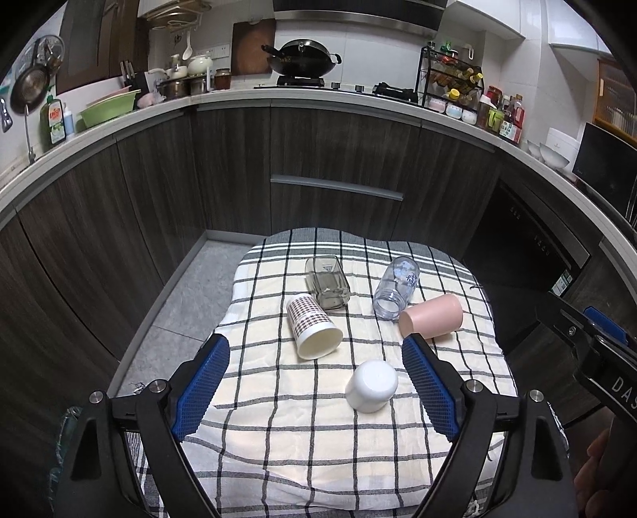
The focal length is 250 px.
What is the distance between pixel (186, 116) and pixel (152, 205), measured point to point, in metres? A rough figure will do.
Approximately 0.43 m.
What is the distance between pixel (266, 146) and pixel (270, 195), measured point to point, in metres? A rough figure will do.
Approximately 0.24 m.
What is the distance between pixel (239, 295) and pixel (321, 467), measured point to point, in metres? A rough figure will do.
Approximately 0.34 m.
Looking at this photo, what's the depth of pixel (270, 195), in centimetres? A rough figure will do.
I'd estimate 109 cm.
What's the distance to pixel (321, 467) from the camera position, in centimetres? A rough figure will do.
It's about 25 cm away.
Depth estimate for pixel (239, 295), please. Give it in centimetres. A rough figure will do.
Close to 46 cm.
